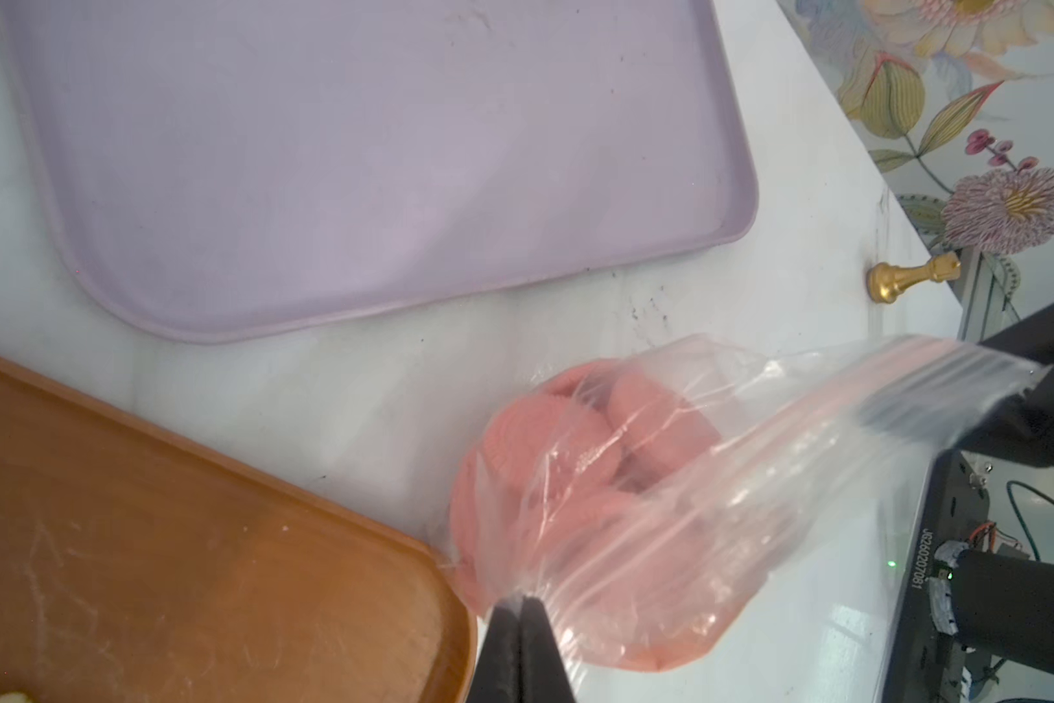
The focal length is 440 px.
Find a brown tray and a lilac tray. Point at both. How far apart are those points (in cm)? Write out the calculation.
Brown tray: at (218, 628), depth ≈ 13.2 cm
Lilac tray: at (296, 163), depth ≈ 15.4 cm
Difference in the image plane ≈ 14.2 cm
Depth difference = 15.4 − 13.2 = 2.2 cm
Straight-line distance = √(difference in the image plane² + depth difference²) = √(14.2² + 2.2²) = 14.4 cm
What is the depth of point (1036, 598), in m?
0.273
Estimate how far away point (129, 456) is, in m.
0.126
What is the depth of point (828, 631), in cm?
26.8
